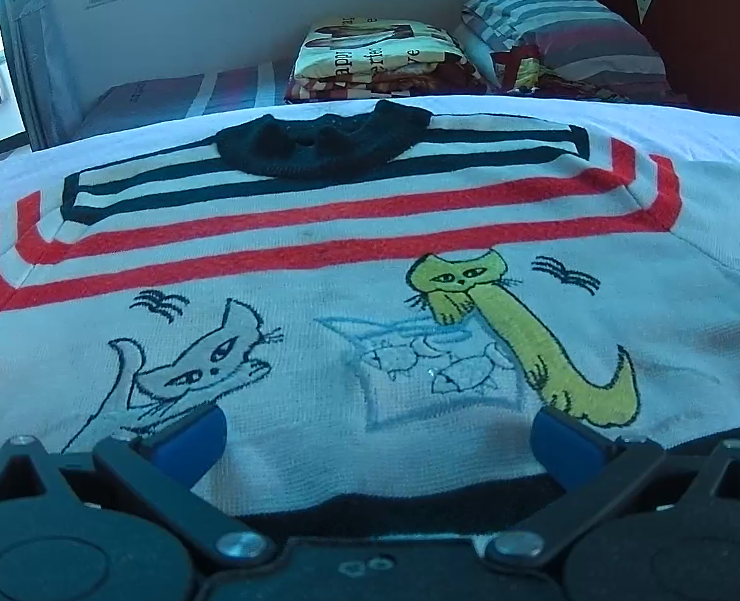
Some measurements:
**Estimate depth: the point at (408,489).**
roughly 5 inches

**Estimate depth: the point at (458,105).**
roughly 15 inches

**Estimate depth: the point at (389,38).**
roughly 46 inches

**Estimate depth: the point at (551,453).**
roughly 5 inches

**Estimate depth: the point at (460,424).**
roughly 6 inches

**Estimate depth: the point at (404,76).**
roughly 42 inches

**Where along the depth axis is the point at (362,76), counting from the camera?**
roughly 42 inches

